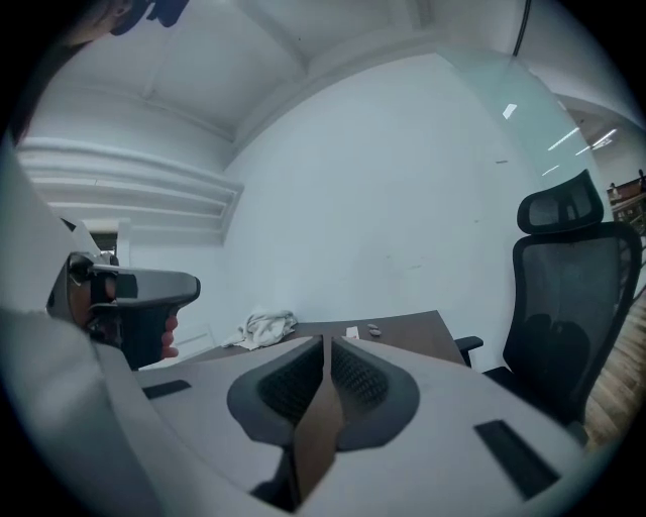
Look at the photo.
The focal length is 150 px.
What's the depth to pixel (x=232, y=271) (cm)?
155.3 cm

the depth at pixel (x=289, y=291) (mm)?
1151 mm

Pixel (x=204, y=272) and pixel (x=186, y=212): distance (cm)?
73.5 cm

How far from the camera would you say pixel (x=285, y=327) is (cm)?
89.7 cm

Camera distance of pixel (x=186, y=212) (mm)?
1369 mm

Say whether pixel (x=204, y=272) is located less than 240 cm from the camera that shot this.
Yep

